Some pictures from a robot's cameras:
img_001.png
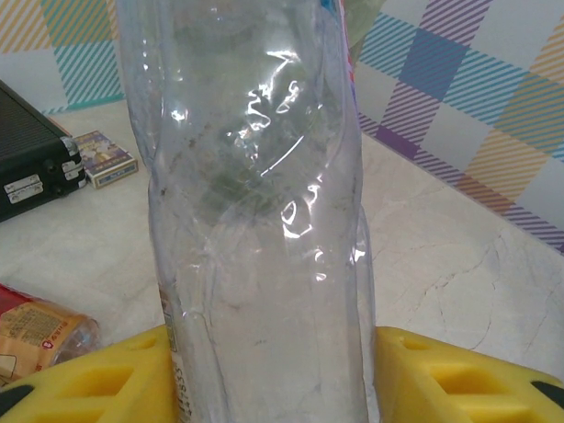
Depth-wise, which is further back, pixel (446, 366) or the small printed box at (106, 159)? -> the small printed box at (106, 159)
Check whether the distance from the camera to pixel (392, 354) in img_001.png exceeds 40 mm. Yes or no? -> yes
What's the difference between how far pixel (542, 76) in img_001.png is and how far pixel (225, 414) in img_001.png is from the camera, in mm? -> roughly 419 mm
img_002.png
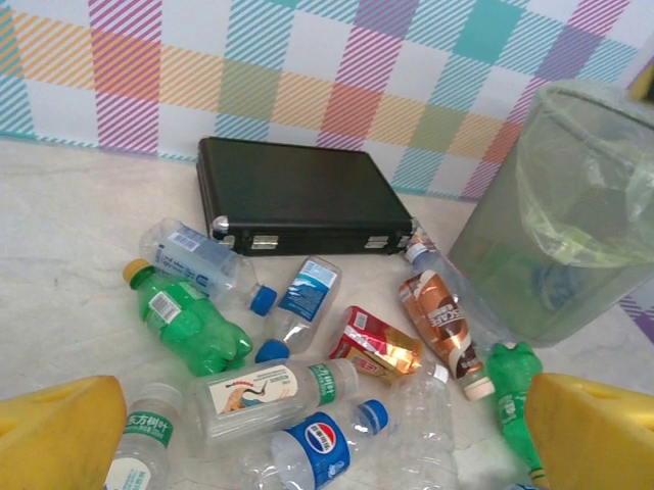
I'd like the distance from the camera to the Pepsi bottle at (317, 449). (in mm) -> roughly 323 mm
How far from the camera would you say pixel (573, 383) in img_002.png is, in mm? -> roughly 82 mm
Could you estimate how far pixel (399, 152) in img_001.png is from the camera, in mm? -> roughly 682 mm
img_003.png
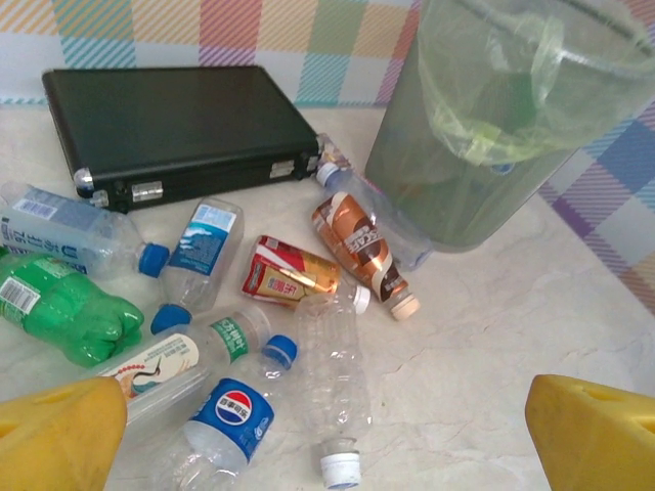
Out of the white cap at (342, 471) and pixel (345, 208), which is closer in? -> the white cap at (342, 471)
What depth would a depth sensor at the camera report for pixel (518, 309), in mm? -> roughly 526 mm
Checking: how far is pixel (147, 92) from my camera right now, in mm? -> roughly 500 mm
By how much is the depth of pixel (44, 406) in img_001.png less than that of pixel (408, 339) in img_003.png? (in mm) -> 394 mm
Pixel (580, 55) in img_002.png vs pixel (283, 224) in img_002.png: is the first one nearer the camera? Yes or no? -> no
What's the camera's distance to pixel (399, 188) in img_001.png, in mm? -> roughly 525 mm
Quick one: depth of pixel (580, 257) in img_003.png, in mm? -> roughly 641 mm
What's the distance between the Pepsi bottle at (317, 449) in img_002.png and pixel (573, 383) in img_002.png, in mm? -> roughly 283 mm
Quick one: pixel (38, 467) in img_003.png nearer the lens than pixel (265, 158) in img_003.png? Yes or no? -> yes
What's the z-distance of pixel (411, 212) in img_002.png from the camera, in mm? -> roughly 743 mm
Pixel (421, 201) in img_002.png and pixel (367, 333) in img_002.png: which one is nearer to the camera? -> pixel (367, 333) in img_002.png
